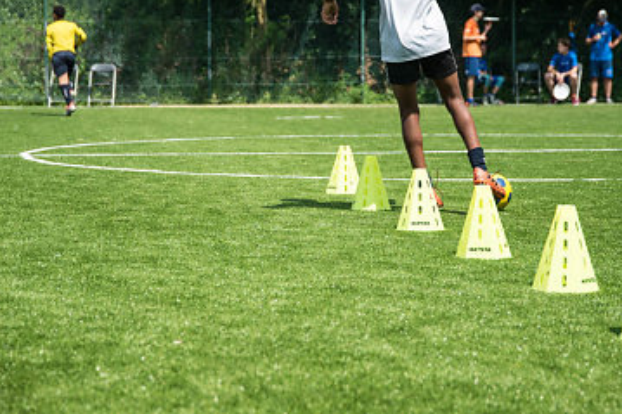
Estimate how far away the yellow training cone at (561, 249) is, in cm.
459.8
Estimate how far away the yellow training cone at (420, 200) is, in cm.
635.9
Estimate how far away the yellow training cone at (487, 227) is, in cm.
539.8
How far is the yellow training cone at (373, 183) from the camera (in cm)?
732.0
